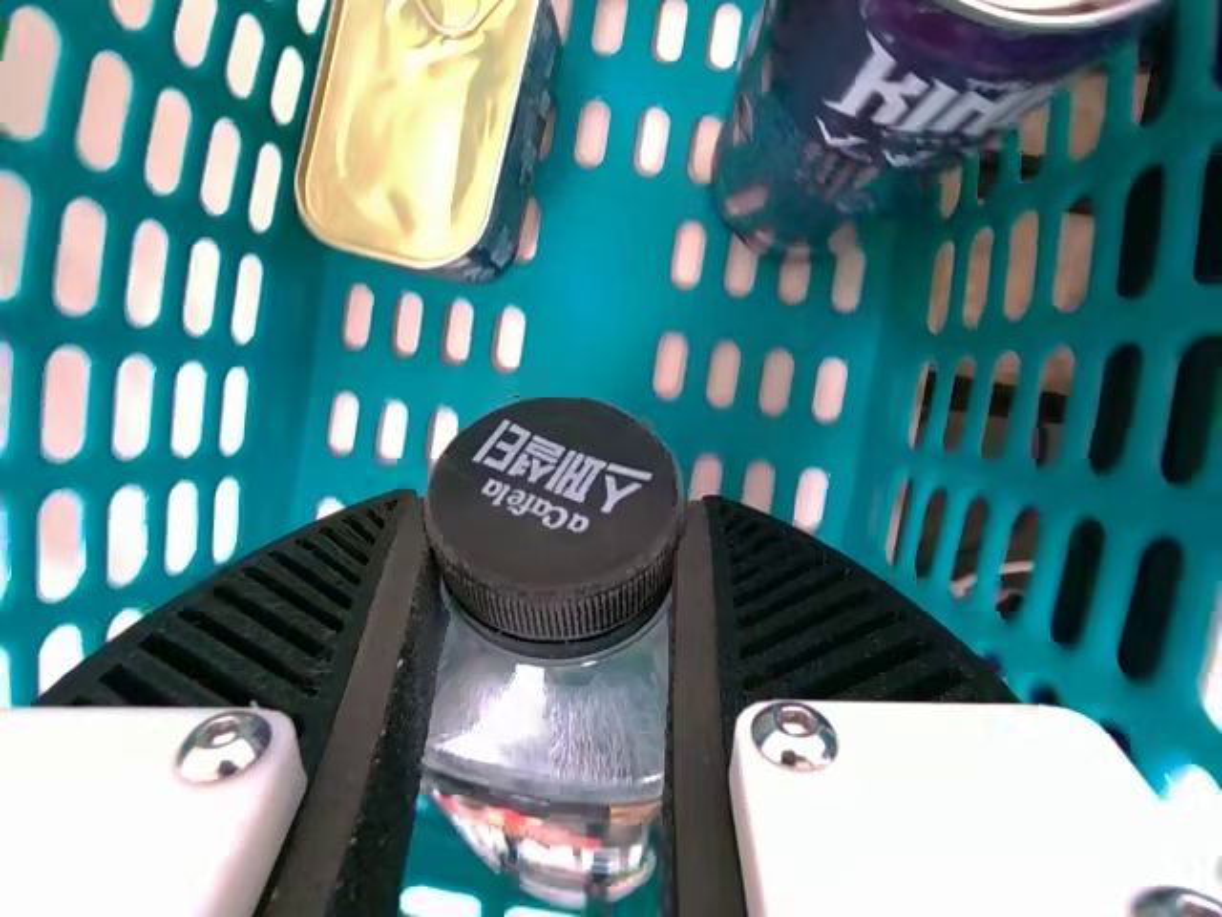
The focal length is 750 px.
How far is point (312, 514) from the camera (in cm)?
26.1
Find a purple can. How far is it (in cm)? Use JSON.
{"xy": [863, 96], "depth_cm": 12.2}
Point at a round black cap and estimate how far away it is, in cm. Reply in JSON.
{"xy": [554, 511], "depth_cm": 10.8}
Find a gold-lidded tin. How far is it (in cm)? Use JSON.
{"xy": [430, 104], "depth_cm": 20.2}
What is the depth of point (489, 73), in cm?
20.1
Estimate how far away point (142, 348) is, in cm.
19.0
